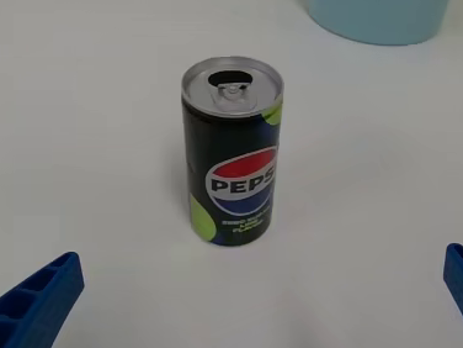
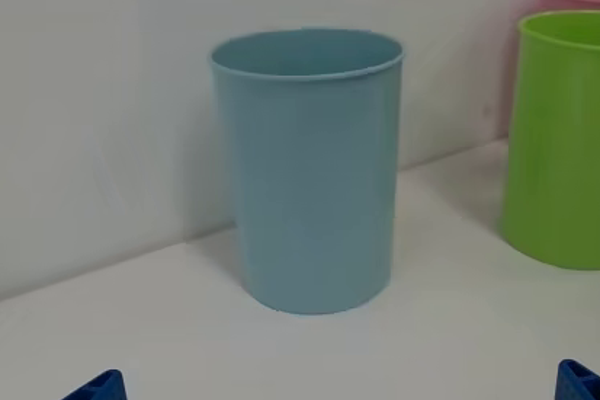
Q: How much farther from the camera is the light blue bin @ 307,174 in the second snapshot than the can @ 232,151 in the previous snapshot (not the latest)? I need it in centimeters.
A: 20.8 cm
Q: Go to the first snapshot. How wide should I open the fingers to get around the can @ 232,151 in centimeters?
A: roughly 4.9 cm
